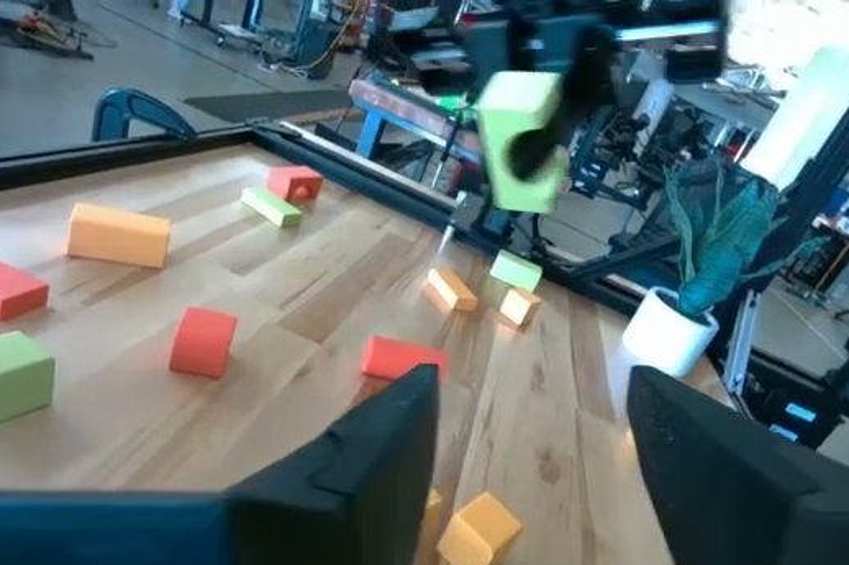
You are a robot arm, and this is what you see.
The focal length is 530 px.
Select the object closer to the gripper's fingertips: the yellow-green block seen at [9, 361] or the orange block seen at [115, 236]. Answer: the yellow-green block
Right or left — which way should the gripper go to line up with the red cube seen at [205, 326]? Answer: left
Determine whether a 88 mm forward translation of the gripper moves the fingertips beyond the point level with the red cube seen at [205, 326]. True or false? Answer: false
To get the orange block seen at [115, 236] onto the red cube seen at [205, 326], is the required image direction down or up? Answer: down
